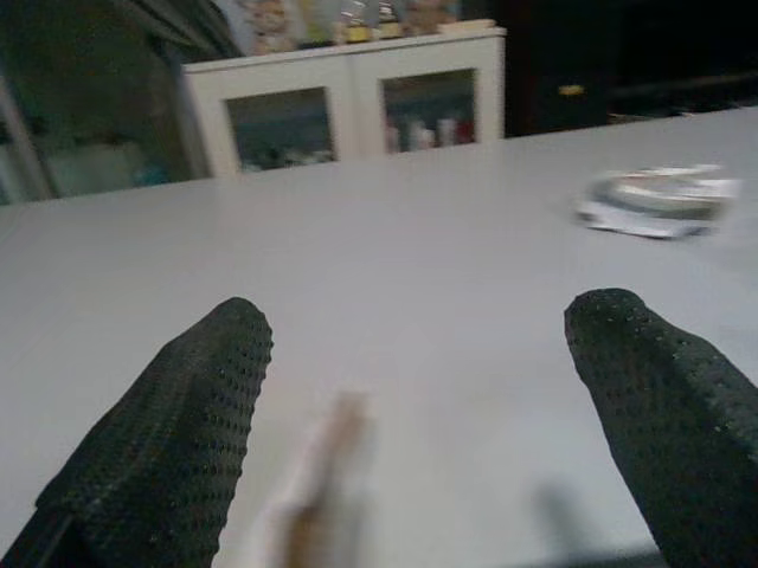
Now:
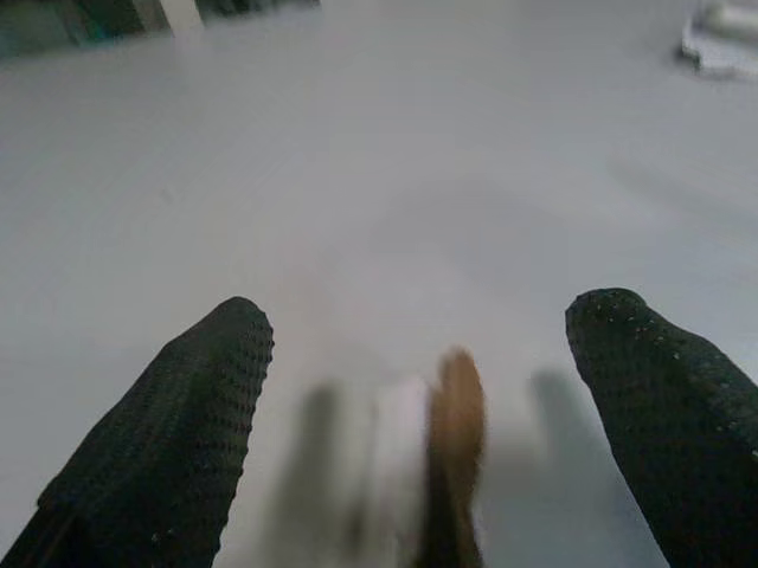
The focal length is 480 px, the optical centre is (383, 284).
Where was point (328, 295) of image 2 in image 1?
[290, 362]
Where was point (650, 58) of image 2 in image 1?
[567, 215]
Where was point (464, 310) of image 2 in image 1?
[381, 375]
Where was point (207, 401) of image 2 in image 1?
on the gripper
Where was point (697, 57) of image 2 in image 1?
[598, 216]
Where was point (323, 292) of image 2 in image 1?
[287, 361]
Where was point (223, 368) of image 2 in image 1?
on the gripper
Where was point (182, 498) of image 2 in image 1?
on the gripper
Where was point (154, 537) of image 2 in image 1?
on the gripper
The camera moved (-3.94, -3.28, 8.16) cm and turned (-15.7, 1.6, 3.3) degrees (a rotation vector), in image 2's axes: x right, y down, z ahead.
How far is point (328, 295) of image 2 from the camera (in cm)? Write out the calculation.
Same point in image 1: (290, 362)
Lens distortion: small
Corrected for the turn = (290, 362) rotated by (15.7, -1.6, -3.3) degrees = (278, 235)
Shift in y = 235 - 295 = -60 px
Pixels from centre = 235 - 284 = -49 px
Depth = (focal length · move down - pixels from centre · move ahead) / shift = (480 · (-3.28) - (-49) · 8.16) / (-60) = (-1574.4 - (-399.84)) / (-60) = -1174.56 / (-60) = 19.6 cm
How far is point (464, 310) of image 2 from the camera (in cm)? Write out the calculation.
Same point in image 1: (381, 375)
Lens distortion: small
Corrected for the turn = (381, 375) rotated by (15.7, -1.6, -3.3) degrees = (369, 243)
Shift in x = 369 - 464 = -95 px
Pixels from centre = 369 - 383 = -14 px
Depth = (focal length · move right - pixels from centre · move ahead) / shift = (480 · (-3.94) - (-14) · 8.16) / (-95) = (-1891.2 - (-114.24)) / (-95) = -1776.96 / (-95) = 18.7 cm
